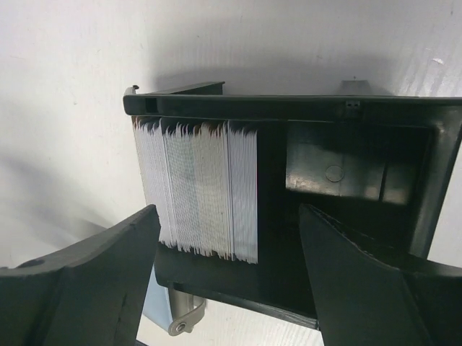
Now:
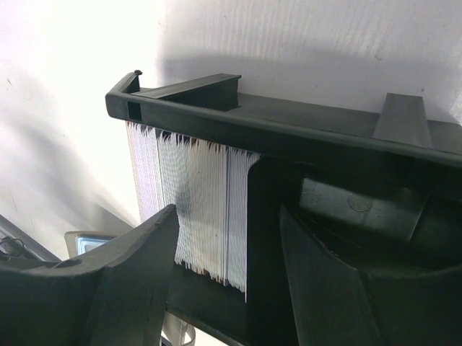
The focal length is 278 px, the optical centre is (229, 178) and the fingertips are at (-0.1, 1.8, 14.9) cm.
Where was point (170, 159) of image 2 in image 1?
[175, 150]
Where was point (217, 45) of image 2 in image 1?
[193, 60]
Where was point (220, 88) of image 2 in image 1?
[209, 90]
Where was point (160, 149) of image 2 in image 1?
[166, 144]
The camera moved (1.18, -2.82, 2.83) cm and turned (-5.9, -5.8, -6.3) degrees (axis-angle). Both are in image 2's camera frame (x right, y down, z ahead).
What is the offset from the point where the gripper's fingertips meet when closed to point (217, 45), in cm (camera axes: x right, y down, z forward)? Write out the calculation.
Match in image 1: (193, 60)
Lens distortion: small
With the camera's turn undone = (193, 60) rotated by (5.9, 5.8, 6.3) degrees = (236, 23)
Shift in y = 23 - 45 = -22 px
Pixels from centre = 23 - 178 = -155 px
Depth = (focal length * move down - pixels from centre * move ahead) / shift = (278 * (-2.82) - (-155) * 2.83) / (-22) = (-783.96 - (-438.65)) / (-22) = -345.31 / (-22) = 15.7 cm
Right of the camera = (x - centre x) * depth / focal length = (217 - 229) * 15.7 / 278 = -0.7 cm
Down from the camera = (y - centre y) * depth / focal length = (45 - 178) * 15.7 / 278 = -7.5 cm
From the fingertips = (right, down, depth) - fingertips = (-0.7, -7.5, 15.7) - (-0.1, 1.8, 14.9) = (-0.6, -9.3, 0.8) cm
Between the fingers? no
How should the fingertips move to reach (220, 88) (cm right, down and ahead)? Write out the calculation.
Match in image 1: (209, 90)
Lens distortion: small
With the camera's turn undone = (209, 90) rotated by (5.9, 5.8, 6.3) degrees = (249, 57)
Shift in y = 57 - 88 = -31 px
Pixels from centre = 57 - 178 = -121 px
Depth = (focal length * move down - pixels from centre * move ahead) / shift = (278 * (-2.82) - (-121) * 2.83) / (-31) = (-783.96 - (-342.43)) / (-31) = -441.53 / (-31) = 14.2 cm
Right of the camera = (x - centre x) * depth / focal length = (220 - 229) * 14.2 / 278 = -0.5 cm
Down from the camera = (y - centre y) * depth / focal length = (88 - 178) * 14.2 / 278 = -4.6 cm
From the fingertips = (right, down, depth) - fingertips = (-0.5, -4.6, 14.2) - (-0.1, 1.8, 14.9) = (-0.4, -6.4, -0.7) cm
Between the fingers? no
